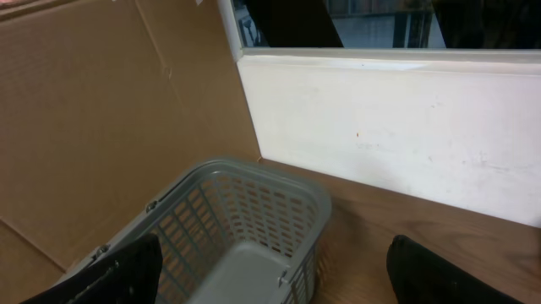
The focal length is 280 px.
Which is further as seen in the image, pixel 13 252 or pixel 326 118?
pixel 326 118

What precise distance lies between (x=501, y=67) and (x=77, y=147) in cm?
76.6

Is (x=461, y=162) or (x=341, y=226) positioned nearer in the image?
(x=461, y=162)

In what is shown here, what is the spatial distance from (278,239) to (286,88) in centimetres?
40.3

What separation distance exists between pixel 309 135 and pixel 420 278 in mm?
754

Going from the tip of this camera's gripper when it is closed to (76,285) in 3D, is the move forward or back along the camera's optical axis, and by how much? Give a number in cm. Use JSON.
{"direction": "back", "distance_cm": 3.5}

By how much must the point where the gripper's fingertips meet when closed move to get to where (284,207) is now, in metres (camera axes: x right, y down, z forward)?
(0.023, 0.071, 0.430)

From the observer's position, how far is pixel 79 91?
471 millimetres

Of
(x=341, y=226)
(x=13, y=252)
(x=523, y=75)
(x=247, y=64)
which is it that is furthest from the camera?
(x=247, y=64)

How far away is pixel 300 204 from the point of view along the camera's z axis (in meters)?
0.49

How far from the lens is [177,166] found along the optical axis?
26.98 inches

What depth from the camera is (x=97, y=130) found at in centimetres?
50.8

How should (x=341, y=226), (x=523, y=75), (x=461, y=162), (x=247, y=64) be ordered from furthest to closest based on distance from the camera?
(x=247, y=64)
(x=341, y=226)
(x=461, y=162)
(x=523, y=75)

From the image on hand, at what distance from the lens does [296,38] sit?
0.70 m

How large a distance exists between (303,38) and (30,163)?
0.61 meters

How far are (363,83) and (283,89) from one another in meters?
0.23

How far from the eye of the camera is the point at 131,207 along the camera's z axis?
0.60m

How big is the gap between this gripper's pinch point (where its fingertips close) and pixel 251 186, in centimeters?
46.3

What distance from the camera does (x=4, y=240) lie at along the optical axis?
42.7cm

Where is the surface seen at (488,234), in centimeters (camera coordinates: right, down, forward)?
(48.9, 18.6, 61.6)

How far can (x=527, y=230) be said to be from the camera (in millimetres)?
605

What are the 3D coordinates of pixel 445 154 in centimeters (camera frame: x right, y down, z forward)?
(39.4, 0.4, 62.3)

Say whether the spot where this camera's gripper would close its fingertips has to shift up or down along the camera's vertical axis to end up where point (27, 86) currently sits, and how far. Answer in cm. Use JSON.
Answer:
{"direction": "up", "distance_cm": 13.4}

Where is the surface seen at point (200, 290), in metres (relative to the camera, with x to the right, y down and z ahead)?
(-0.161, 0.308, 0.609)

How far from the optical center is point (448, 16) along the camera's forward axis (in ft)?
1.69

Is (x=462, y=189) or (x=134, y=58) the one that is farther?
(x=462, y=189)

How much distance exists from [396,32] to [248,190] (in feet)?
1.50
